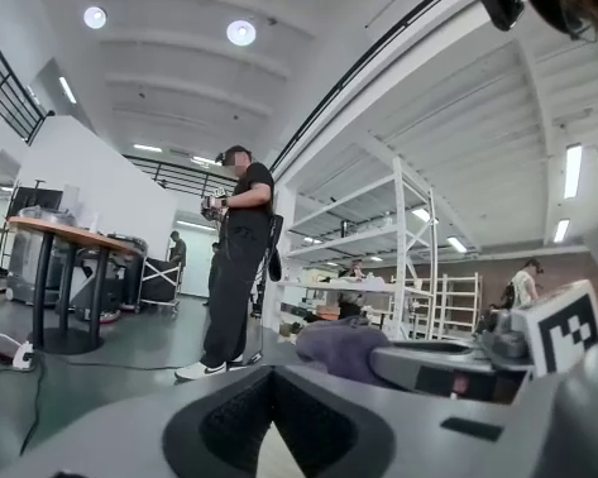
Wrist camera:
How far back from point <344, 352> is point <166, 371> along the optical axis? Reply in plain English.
Point <166, 371> is 0.63 m farther back.
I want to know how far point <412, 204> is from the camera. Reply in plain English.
It's roughly 1.83 m from the lens.
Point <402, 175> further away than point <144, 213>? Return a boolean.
False
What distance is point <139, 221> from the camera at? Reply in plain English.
Around 2.63 m.
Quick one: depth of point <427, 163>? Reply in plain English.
2.64 m.
